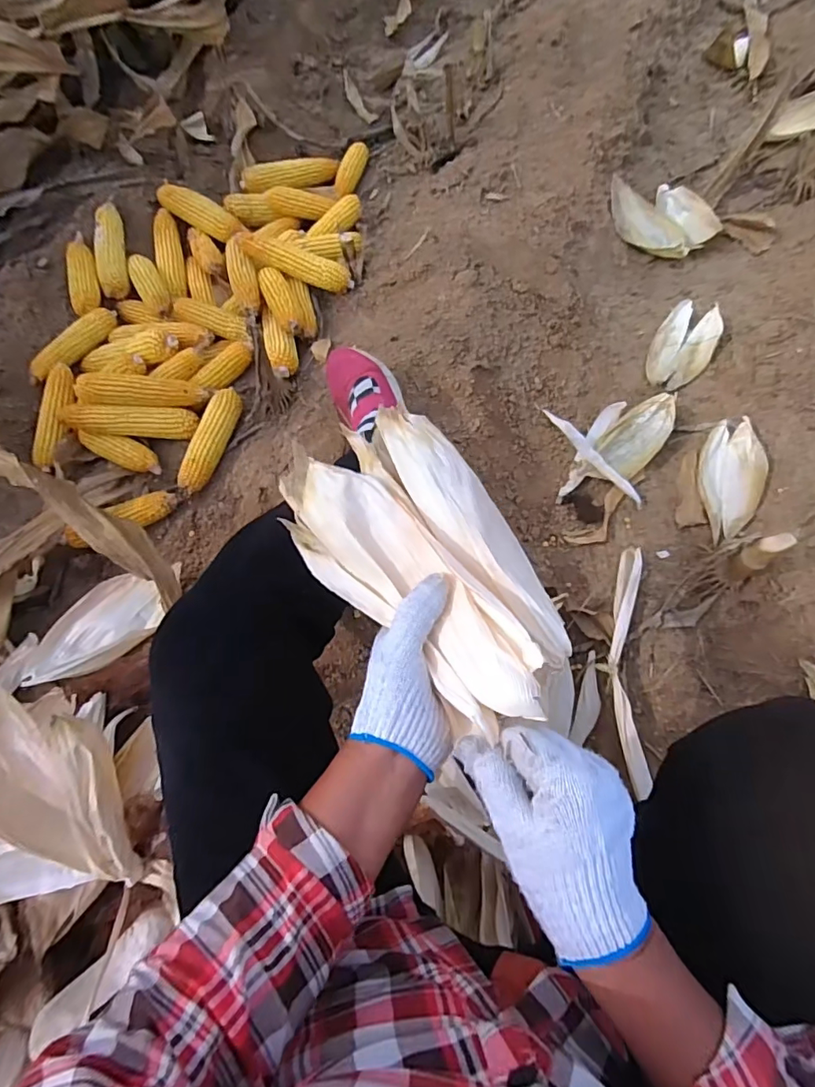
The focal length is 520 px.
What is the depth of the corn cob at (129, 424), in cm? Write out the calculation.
Edges: (62, 419), (197, 425)
Physical size ≈ 23.4 cm
Size in the image = sqrt((197 - 62)^2 + (425 - 419)^2) = 135 px
Distance = focal length * physical size / size in the image = 520 * 23.4 / 135 = 90.1 cm
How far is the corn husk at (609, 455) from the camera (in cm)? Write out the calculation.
Edges: (543, 413), (675, 413)
Physical size ≈ 22.6 cm
Size in the image = 675 - 543 = 132 px
Distance = focal length * physical size / size in the image = 520 * 22.6 / 132 = 89.0 cm
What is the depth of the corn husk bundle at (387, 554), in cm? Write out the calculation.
Edges: (375, 429), (567, 730)
Physical size ≈ 26.4 cm
Size in the image = sqrt((567 - 375)^2 + (730 - 429)^2) = 357 px
Distance = focal length * physical size / size in the image = 520 * 26.4 / 357 = 38.5 cm
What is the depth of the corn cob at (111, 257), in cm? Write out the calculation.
Edges: (105, 202), (116, 301)
Physical size ≈ 19.6 cm
Size in the image = sqrt((116 - 105)^2 + (301 - 202)^2) = 100 px
Distance = focal length * physical size / size in the image = 520 * 19.6 / 100 = 101.9 cm
